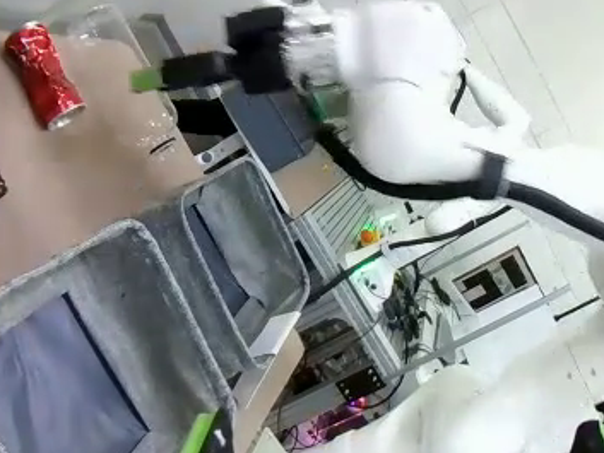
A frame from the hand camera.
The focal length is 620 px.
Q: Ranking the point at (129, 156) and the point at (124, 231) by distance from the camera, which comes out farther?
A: That would be the point at (129, 156).
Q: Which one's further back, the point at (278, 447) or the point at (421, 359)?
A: I'd go with the point at (421, 359).
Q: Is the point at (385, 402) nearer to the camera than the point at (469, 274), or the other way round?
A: The closer one is the point at (385, 402).
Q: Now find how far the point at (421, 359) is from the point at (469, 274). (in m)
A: Approximately 0.63 m.
